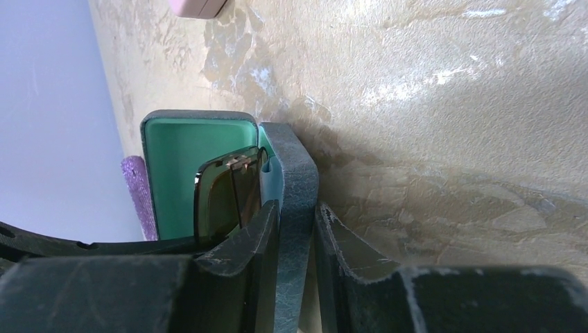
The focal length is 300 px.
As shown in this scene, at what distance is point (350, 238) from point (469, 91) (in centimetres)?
6.6

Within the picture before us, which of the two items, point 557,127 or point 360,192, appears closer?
point 557,127

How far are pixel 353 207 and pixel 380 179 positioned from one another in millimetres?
25

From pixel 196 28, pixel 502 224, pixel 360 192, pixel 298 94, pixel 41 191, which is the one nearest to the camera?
pixel 502 224

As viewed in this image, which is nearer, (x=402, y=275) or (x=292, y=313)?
(x=402, y=275)

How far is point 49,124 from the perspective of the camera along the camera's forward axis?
0.615 metres

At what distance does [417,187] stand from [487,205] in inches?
1.08

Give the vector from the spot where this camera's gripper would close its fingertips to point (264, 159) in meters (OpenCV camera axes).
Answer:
(-0.018, -0.033, 0.022)

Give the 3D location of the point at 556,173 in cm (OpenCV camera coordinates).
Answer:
(7.8, 0.1, 9.1)

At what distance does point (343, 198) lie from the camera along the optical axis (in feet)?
0.535

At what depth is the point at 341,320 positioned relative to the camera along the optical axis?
62 millimetres

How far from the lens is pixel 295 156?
0.137 meters

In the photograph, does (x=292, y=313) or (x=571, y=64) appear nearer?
(x=571, y=64)

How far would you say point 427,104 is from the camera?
0.117 meters

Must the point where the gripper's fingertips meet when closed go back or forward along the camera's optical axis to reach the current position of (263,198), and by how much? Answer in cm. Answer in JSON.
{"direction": "forward", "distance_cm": 2.7}

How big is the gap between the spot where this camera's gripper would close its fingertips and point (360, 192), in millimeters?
37

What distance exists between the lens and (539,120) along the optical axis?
91 mm

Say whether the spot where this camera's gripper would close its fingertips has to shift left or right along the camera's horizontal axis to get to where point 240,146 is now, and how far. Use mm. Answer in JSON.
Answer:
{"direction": "left", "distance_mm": 36}

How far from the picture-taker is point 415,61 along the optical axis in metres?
0.117

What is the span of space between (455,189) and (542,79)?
0.149 ft

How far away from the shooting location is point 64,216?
0.627 meters

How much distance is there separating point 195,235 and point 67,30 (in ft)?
2.375

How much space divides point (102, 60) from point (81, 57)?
8.8 centimetres

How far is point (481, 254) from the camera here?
0.113 metres

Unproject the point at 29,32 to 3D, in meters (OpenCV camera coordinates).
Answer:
(-0.544, -0.279, 0.600)

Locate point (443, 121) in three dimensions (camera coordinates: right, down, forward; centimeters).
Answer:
(5.5, -1.9, 11.4)

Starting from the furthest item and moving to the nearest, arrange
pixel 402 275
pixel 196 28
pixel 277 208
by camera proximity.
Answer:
pixel 196 28 > pixel 277 208 > pixel 402 275
